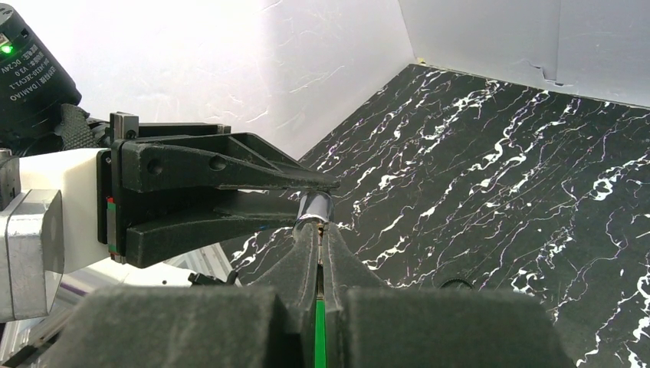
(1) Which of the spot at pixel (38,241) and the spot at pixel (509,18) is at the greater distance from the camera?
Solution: the spot at pixel (509,18)
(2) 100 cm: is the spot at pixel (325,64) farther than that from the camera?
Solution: no
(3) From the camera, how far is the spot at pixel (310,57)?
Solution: 80.0 cm
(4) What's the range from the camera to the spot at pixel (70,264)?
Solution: 15.8 cm
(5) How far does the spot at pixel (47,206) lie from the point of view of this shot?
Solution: 12.7 cm
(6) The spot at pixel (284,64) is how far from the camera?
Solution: 77.6 cm
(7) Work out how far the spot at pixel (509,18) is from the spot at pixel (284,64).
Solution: 47.6 cm
